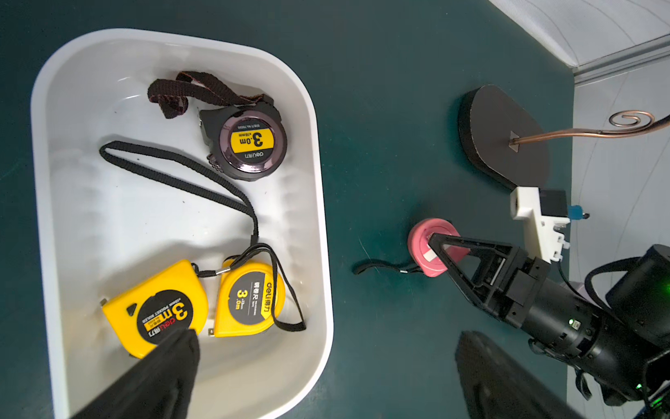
- camera-to-storage box seen at (177, 37) distance: 0.162 m
- point (309, 299) z-depth: 0.243 m
- point (415, 409) depth estimate: 0.345 m
